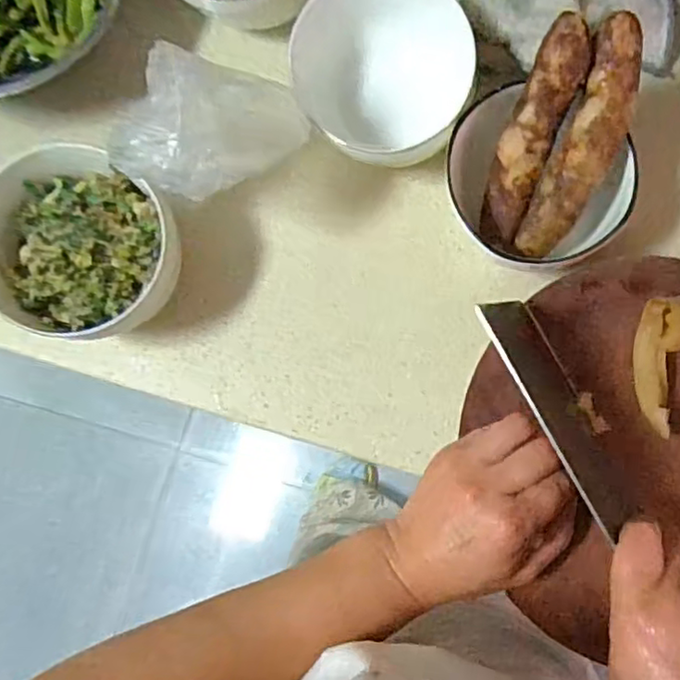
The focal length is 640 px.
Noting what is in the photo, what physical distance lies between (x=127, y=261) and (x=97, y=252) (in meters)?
0.016

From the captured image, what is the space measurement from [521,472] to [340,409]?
0.149 m

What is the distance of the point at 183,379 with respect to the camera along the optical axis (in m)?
0.455

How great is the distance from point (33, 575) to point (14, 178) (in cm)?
156.9

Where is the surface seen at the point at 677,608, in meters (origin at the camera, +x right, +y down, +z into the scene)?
(0.151, 0.121, 0.249)

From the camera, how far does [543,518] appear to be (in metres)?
0.312

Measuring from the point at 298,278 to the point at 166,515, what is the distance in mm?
1068

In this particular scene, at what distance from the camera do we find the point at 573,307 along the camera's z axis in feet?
1.240

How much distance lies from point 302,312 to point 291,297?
0.48 inches

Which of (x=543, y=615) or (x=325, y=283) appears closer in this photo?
(x=543, y=615)

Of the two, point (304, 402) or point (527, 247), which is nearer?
point (527, 247)

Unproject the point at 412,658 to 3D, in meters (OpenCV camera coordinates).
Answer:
(0.036, 0.154, 0.292)

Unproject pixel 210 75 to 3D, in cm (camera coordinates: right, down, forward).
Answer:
(-5.8, -13.2, 36.7)

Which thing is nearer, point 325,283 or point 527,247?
point 527,247

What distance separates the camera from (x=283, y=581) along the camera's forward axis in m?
0.348

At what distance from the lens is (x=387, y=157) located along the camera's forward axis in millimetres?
415

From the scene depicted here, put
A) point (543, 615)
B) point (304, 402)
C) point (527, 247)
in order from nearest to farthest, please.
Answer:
1. point (543, 615)
2. point (527, 247)
3. point (304, 402)

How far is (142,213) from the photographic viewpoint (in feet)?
1.407

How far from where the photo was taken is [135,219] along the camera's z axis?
43.5cm

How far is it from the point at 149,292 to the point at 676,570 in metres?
0.330

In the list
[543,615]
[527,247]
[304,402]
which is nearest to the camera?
[543,615]

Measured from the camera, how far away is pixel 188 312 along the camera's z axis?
0.467 m

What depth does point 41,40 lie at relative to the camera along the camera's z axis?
49.1 cm
